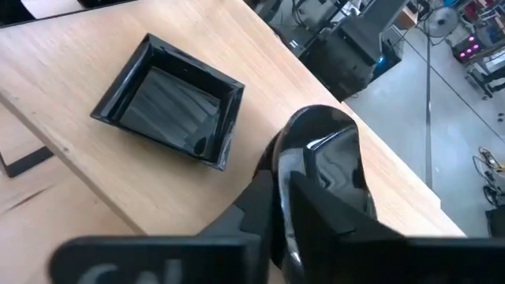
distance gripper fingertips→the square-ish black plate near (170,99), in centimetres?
The gap between the jaw tips and the square-ish black plate near (170,99) is about 7.4 cm.

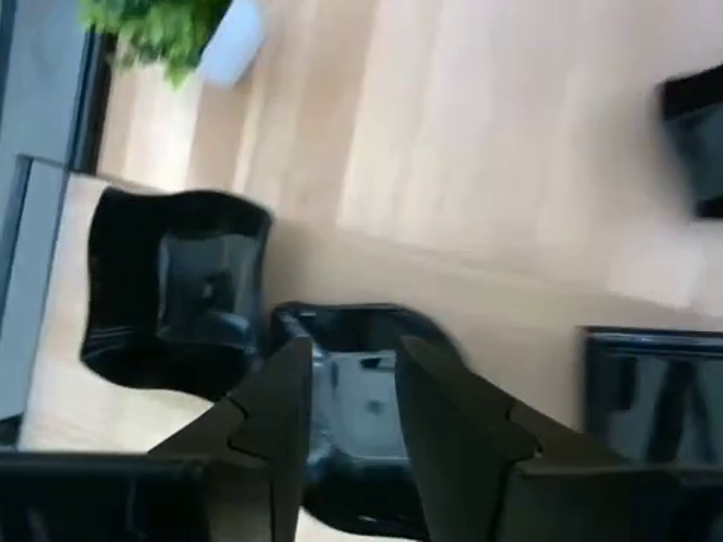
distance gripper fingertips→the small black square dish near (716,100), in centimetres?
The gap between the jaw tips and the small black square dish near (716,100) is about 32.1 cm.

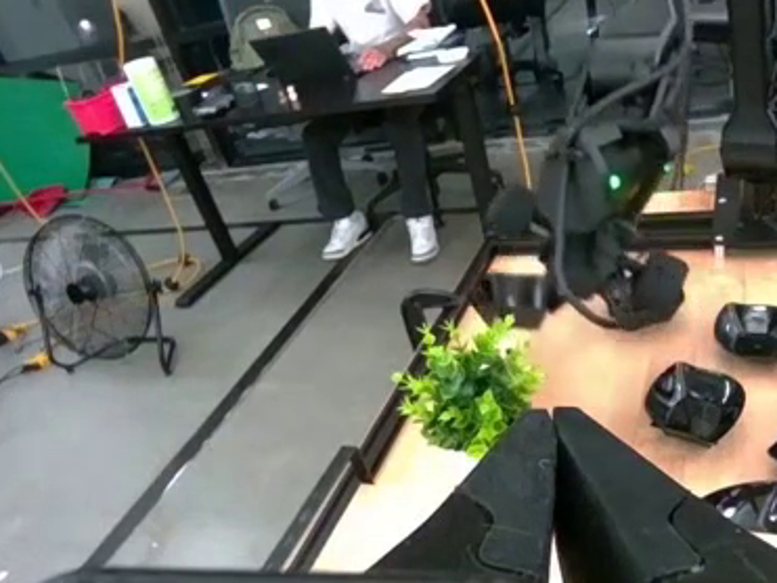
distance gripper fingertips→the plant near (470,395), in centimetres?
The gap between the jaw tips and the plant near (470,395) is about 43.9 cm.

